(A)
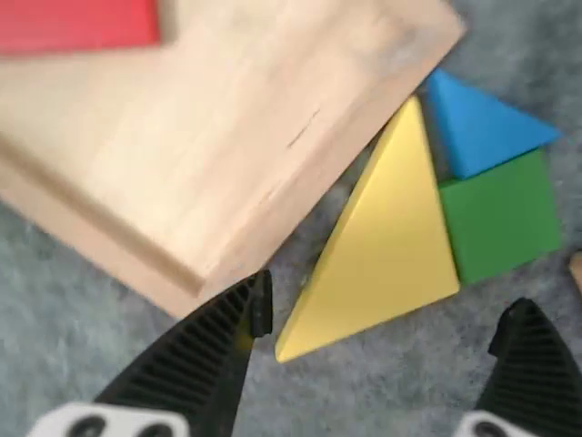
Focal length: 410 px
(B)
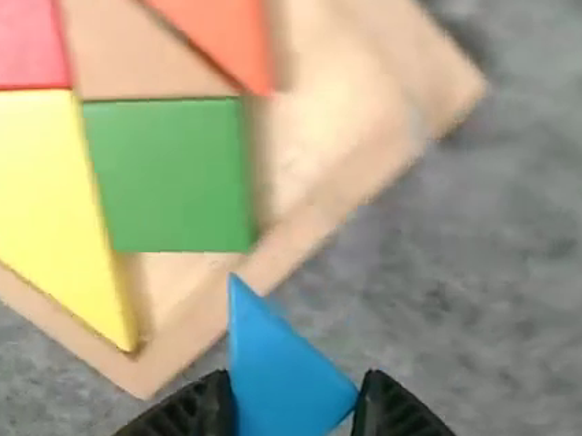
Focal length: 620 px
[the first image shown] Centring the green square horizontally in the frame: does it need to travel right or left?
Left

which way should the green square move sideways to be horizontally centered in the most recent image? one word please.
Right

